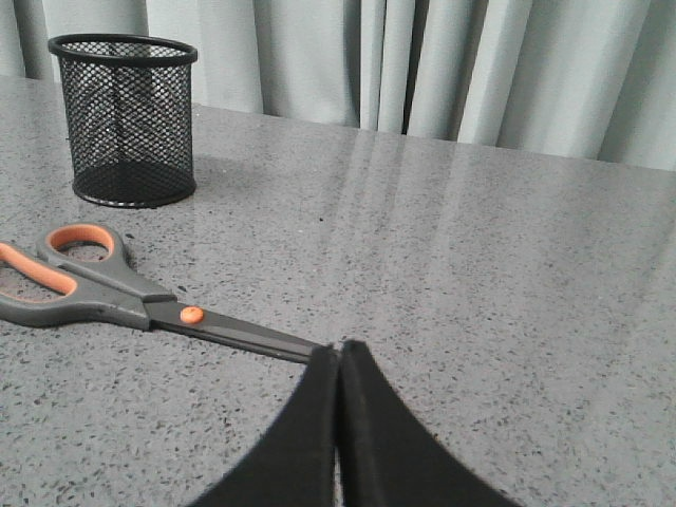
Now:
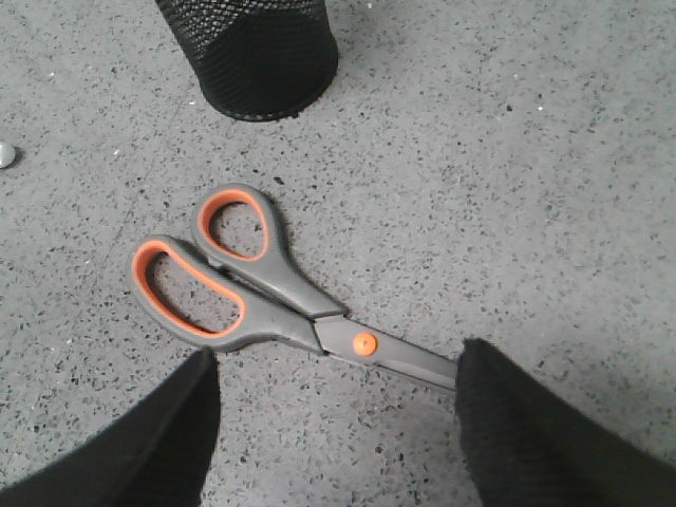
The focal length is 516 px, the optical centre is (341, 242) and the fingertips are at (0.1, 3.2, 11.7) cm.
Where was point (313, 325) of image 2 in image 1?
[143, 302]
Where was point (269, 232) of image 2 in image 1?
[115, 247]
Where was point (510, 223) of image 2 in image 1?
[321, 268]
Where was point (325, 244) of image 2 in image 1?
[165, 270]
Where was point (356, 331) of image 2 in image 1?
[185, 306]
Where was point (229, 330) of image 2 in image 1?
[54, 300]
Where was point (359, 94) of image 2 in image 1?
[210, 204]
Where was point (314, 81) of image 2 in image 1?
[173, 192]
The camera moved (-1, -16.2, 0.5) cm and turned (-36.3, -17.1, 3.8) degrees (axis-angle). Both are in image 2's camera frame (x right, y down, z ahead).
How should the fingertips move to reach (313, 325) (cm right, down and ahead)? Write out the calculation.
In image 1: (143, 302)
Lens distortion: small
Corrected for the turn = (143, 302) rotated by (36.3, 17.1, -3.8) degrees = (289, -37)
Parallax in y = -37 - 325 = -362 px
Pixels from centre = -37 - 242 = -279 px
Depth = (focal length × move down - pixels from centre × move ahead) / parallax = (516 × (-16.2) - (-279) × 0.5) / (-362) = (-8359.2 - (-139.5)) / (-362) = -8219.7 / (-362) = 22.7 cm
Right of the camera = (x - centre x) × depth / focal length = (313 - 341) × 22.7 / 516 = -1.2 cm
Down from the camera = (y - centre y) × depth / focal length = (325 - 242) × 22.7 / 516 = 3.7 cm
From the fingertips = (right, down, depth) - fingertips = (-1.2, 3.7, 22.7) - (0.1, 3.2, 11.7) = (-1.3, 0.5, 11.0) cm
Between the fingers? no
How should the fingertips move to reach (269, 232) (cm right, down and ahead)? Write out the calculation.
In image 1: (115, 247)
Lens distortion: small
Corrected for the turn = (115, 247) rotated by (36.3, 17.1, -3.8) degrees = (248, -101)
Parallax in y = -101 - 232 = -333 px
Pixels from centre = -101 - 242 = -343 px
Depth = (focal length × move down - pixels from centre × move ahead) / parallax = (516 × (-16.2) - (-343) × 0.5) / (-333) = (-8359.2 - (-171.5)) / (-333) = -8187.7 / (-333) = 24.6 cm
Right of the camera = (x - centre x) × depth / focal length = (269 - 341) × 24.6 / 516 = -3.4 cm
Down from the camera = (y - centre y) × depth / focal length = (232 - 242) × 24.6 / 516 = -0.5 cm
From the fingertips = (right, down, depth) - fingertips = (-3.4, -0.5, 24.6) - (0.1, 3.2, 11.7) = (-3.5, -3.7, 12.9) cm
Between the fingers? no
